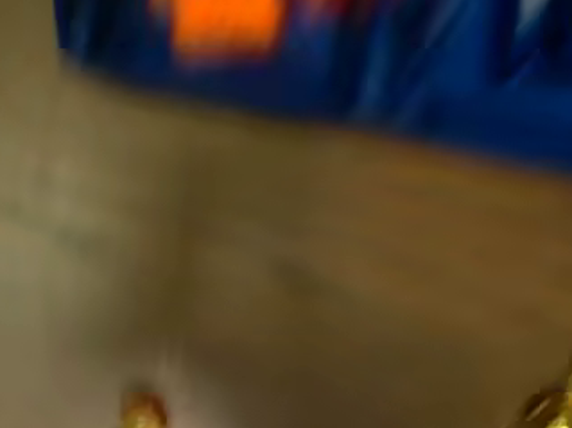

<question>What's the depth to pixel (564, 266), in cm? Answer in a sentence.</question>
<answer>From the lens, pixel (564, 266) is about 25.0 cm away.</answer>
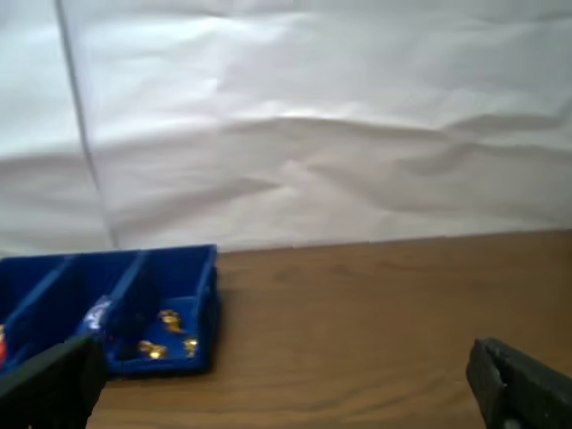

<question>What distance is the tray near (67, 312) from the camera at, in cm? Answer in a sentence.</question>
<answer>The depth of the tray near (67, 312) is 49.3 cm.</answer>
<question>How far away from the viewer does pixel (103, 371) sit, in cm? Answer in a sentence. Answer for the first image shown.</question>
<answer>Pixel (103, 371) is at a depth of 21.0 cm.</answer>
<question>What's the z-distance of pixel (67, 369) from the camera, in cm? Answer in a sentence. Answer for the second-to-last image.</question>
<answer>Pixel (67, 369) has a depth from the camera of 20.7 cm.</answer>
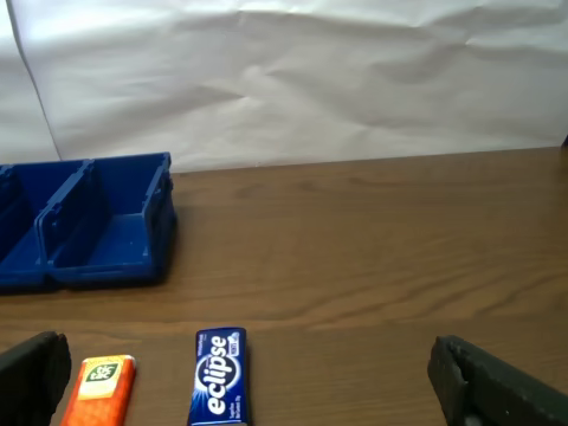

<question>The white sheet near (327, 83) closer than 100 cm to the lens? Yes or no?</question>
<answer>Yes.</answer>
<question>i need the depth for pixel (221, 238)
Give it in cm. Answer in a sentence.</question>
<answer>The distance from the camera to pixel (221, 238) is 44.8 cm.</answer>
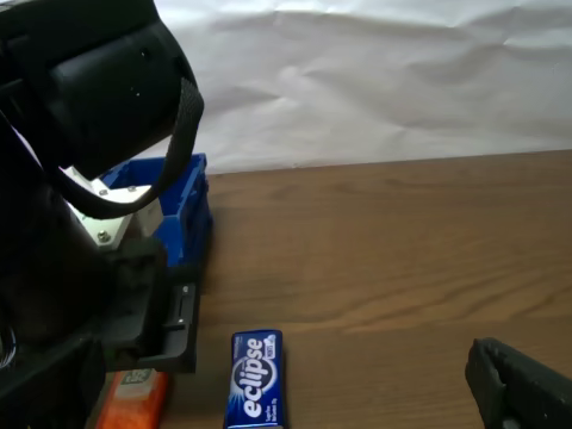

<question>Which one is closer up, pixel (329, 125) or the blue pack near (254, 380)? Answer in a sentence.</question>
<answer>Of pixel (329, 125) and the blue pack near (254, 380), the one in front from the camera's view is the blue pack near (254, 380).</answer>
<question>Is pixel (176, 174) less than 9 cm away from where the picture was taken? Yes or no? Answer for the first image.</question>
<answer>No.</answer>
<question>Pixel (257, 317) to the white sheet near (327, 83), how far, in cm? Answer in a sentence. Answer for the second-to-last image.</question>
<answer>Taking depth into account, pixel (257, 317) and the white sheet near (327, 83) are 37.1 cm apart.</answer>
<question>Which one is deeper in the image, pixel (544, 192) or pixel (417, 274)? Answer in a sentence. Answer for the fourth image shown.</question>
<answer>For pixel (417, 274) versus pixel (544, 192), the deeper object is pixel (544, 192).</answer>
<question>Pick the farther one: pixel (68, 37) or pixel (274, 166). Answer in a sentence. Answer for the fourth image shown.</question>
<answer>Of the pair pixel (68, 37) and pixel (274, 166), the one farther out is pixel (274, 166).</answer>
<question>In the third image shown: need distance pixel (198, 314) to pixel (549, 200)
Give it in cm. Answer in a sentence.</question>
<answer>distance from pixel (198, 314) to pixel (549, 200) is roughly 45.6 cm</answer>
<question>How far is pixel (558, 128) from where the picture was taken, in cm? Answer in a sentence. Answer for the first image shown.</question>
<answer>Looking through the camera, pixel (558, 128) is about 22.2 cm away.</answer>
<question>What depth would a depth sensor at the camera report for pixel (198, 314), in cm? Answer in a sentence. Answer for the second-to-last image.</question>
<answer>Measured from the camera, pixel (198, 314) is 34.1 cm away.</answer>
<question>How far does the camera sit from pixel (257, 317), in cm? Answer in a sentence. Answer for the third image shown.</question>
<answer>Pixel (257, 317) has a depth from the camera of 33.8 cm.</answer>
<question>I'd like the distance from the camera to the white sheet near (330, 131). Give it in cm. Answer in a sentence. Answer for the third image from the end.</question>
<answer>The estimated depth of the white sheet near (330, 131) from the camera is 59.9 cm.</answer>
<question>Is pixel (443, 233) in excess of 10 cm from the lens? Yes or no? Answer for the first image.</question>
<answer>Yes.</answer>
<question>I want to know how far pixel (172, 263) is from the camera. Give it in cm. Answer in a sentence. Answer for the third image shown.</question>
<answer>The camera's distance to pixel (172, 263) comes out to 40.6 cm.</answer>
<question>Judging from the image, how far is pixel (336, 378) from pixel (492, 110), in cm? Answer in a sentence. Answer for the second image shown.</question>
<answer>The 3D distance between pixel (336, 378) and pixel (492, 110) comes to 46.1 cm.</answer>
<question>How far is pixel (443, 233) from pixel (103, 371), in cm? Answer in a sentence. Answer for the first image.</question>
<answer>Pixel (443, 233) and pixel (103, 371) sit about 14.1 cm from each other.</answer>
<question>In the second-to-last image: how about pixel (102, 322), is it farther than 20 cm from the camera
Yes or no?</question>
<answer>Yes.</answer>
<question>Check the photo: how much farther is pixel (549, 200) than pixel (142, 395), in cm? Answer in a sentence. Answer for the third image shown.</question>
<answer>Along the viewing axis, pixel (549, 200) lies beyond pixel (142, 395) by 24.1 cm.</answer>
